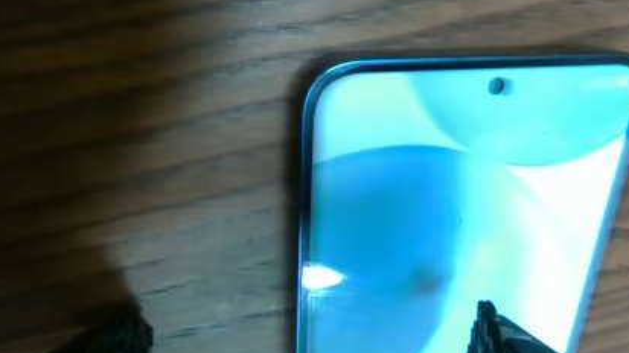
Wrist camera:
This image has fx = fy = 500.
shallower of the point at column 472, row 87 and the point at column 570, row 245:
point at column 472, row 87
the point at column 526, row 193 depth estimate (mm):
105
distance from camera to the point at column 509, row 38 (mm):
99
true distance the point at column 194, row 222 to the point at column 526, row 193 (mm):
69
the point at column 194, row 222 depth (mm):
93
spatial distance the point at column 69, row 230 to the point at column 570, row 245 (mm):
107
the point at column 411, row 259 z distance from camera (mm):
103
